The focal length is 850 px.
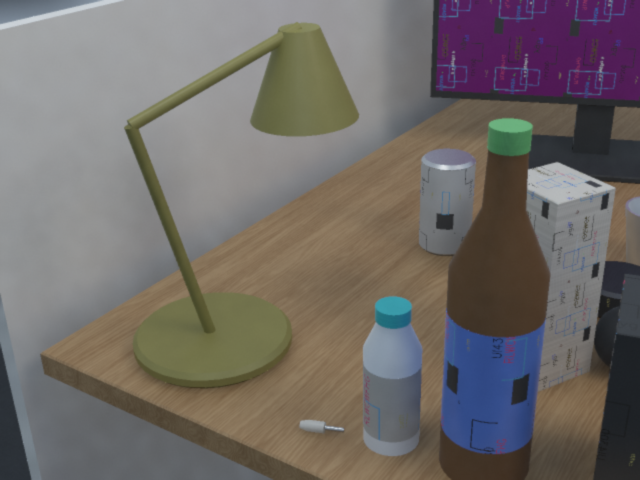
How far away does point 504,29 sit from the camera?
1.282m

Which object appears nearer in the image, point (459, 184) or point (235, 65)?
point (235, 65)

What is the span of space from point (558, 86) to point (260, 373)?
0.728 meters

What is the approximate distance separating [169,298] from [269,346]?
0.598 feet

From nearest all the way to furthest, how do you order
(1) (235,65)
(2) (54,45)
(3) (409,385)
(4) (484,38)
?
(3) (409,385) < (1) (235,65) < (2) (54,45) < (4) (484,38)

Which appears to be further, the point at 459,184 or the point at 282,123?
the point at 459,184

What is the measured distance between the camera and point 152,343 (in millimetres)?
868

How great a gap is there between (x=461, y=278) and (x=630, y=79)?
30.94 inches

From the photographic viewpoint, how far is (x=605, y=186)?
750 millimetres

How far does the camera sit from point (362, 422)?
0.775 meters

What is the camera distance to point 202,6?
3.362 feet

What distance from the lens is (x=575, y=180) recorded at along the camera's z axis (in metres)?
0.764

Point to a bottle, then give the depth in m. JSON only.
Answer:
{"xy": [495, 323], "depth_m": 0.620}

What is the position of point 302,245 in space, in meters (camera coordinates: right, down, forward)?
(-0.023, 0.007, 1.100)

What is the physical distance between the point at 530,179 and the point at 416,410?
0.764ft

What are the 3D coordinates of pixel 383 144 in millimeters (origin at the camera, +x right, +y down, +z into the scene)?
(112, -169, 1498)

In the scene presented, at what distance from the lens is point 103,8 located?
2.944 feet

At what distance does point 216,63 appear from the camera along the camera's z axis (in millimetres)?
1070
